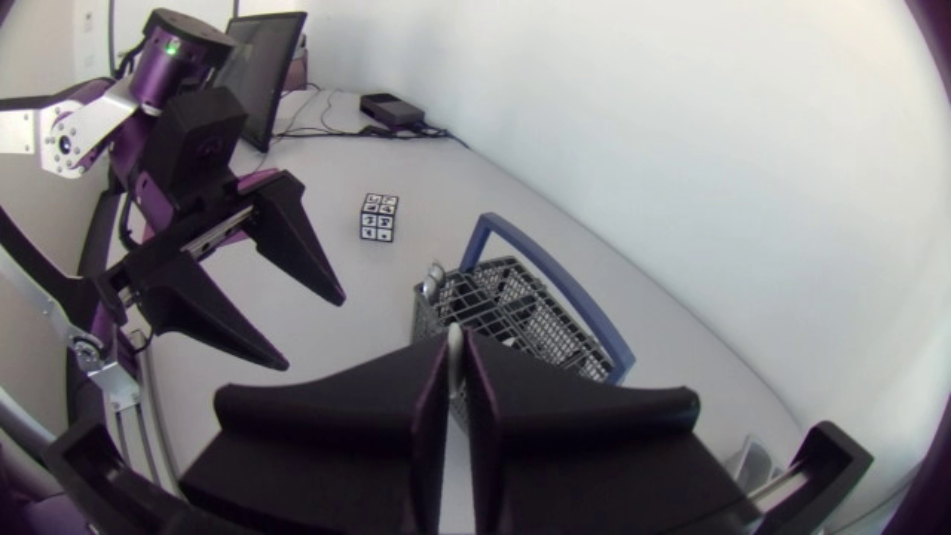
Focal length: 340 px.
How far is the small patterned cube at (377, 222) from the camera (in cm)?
61.8
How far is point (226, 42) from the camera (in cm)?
14.4
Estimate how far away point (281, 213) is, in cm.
18.3
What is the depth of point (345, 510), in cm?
2.7
